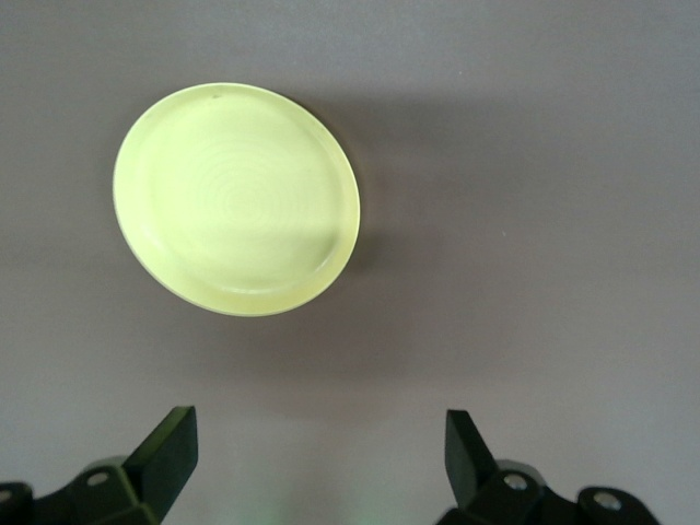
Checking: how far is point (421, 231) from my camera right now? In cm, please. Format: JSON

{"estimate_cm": 35}

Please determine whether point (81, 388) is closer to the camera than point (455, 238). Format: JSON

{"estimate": false}

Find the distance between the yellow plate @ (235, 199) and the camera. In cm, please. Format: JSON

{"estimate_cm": 34}

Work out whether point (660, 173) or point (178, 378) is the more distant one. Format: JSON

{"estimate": "point (178, 378)"}

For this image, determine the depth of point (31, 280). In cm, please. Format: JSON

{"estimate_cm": 37}

